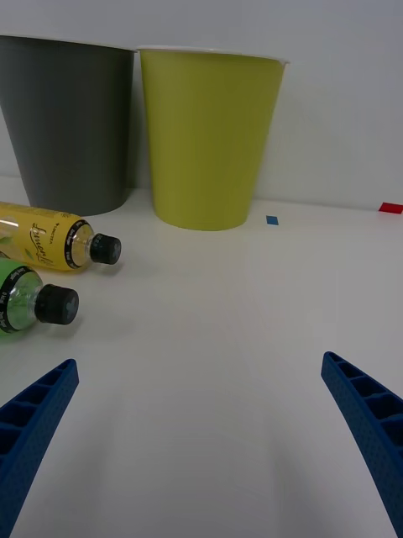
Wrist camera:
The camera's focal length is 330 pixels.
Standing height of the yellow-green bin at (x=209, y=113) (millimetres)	224
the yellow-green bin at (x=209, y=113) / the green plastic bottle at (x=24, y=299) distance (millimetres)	301
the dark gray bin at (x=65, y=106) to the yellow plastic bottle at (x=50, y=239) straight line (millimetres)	194
